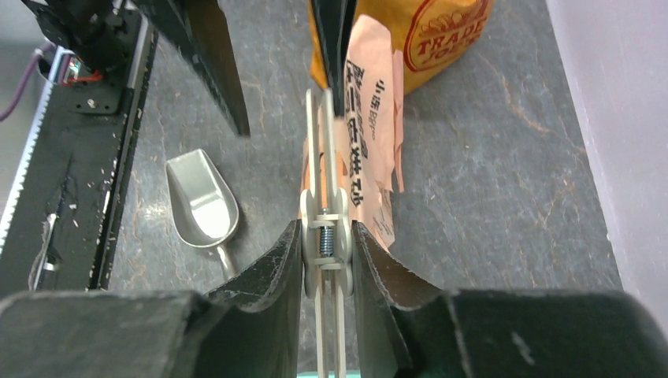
Q: Depth estimate for the spot at (452, 172), please. I need it in mm. Leave out the unit.
A: 518
Q: From where this photo was taken, how far away is the spot at (402, 29), in mm? Leave out the unit.
A: 417
Q: Work out whether the spot at (376, 197) or the spot at (621, 124) is the more distant one.
A: spot at (621, 124)
Q: What's the z-distance of the spot at (128, 173) from the camera, in mm? Leave out the unit.
A: 483
Q: Tell me how far into the scene the spot at (461, 44) sits, measured from the camera. I need it in mm. Leave out the unit.
A: 462
Q: Please tell me the depth of the spot at (126, 287) as seen from the camera. I need it in mm. Leave out the unit.
A: 433
Q: What is the true 3D distance from the spot at (621, 124) to the spot at (461, 44), in mm? Leave out the unit.
A: 281
